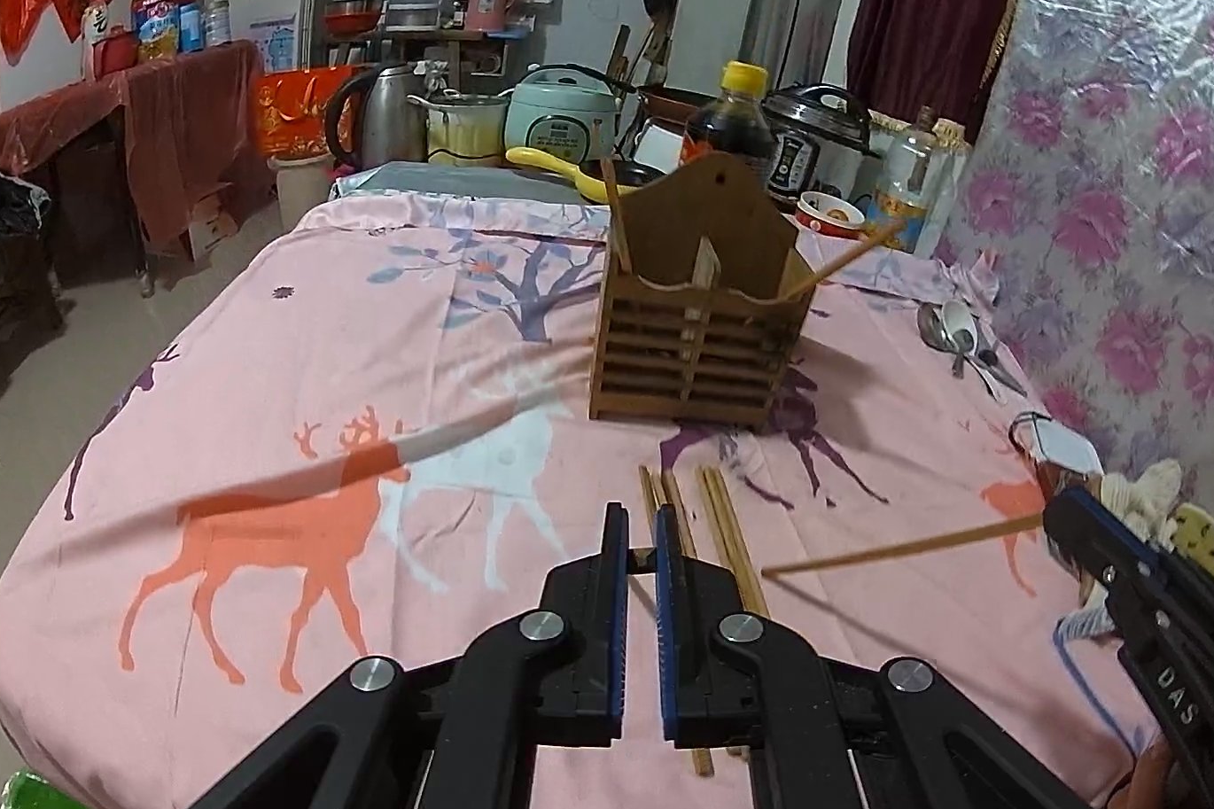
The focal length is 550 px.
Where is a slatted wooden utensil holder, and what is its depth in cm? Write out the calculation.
Pixel: (693, 330)
Opposite edges: (692, 420), (722, 154)
Apparent size = sqrt((722 - 692)^2 + (420 - 154)^2) = 268 px
Physical size: about 20.2 cm
Distance = focal length * physical size / apparent size = 550 * 20.2 / 268 = 41.5 cm
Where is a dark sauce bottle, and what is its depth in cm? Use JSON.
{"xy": [733, 127], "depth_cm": 37.3}
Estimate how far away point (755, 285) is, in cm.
41.4
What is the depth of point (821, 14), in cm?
197.2
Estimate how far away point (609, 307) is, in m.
0.363
